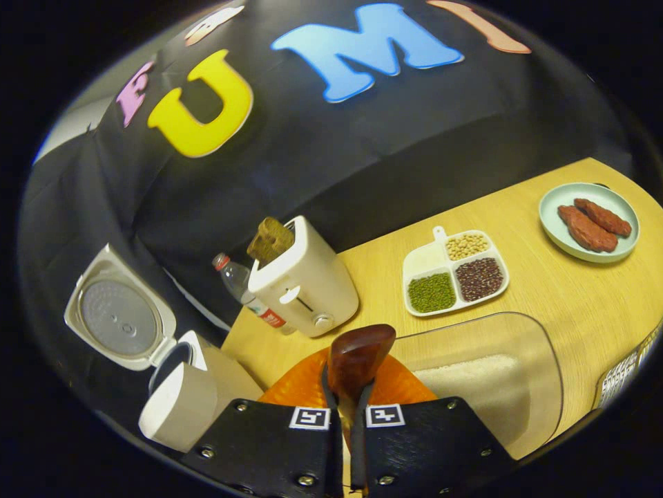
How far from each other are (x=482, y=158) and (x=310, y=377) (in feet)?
1.655

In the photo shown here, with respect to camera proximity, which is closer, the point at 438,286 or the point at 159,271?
the point at 438,286

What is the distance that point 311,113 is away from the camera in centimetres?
37.2

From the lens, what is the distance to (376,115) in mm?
352

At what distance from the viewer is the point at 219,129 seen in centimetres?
40.8

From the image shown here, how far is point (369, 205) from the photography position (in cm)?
47.6

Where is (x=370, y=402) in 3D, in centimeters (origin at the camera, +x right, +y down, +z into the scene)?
(1.6, 7.6, 7.4)

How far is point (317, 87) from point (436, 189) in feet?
1.158

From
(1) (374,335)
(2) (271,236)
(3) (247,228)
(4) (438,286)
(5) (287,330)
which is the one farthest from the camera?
(3) (247,228)

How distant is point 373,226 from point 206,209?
1.538 ft

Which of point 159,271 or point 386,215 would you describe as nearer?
point 386,215

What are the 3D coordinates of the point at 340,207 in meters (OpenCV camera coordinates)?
(0.019, -0.107, 0.491)

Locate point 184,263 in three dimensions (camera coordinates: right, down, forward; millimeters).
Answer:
(-509, 55, 638)

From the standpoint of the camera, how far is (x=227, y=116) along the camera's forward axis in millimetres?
387

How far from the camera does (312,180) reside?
1.525ft

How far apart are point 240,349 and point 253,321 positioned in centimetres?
10.2

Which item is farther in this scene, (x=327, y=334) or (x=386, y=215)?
(x=386, y=215)

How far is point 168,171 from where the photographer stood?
491 millimetres

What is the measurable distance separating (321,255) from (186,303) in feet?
2.272

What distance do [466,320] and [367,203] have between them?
0.339 m

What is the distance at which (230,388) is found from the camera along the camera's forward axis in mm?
213

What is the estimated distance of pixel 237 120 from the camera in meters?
0.393

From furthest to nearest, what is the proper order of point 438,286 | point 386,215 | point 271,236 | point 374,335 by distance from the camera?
1. point 386,215
2. point 271,236
3. point 438,286
4. point 374,335
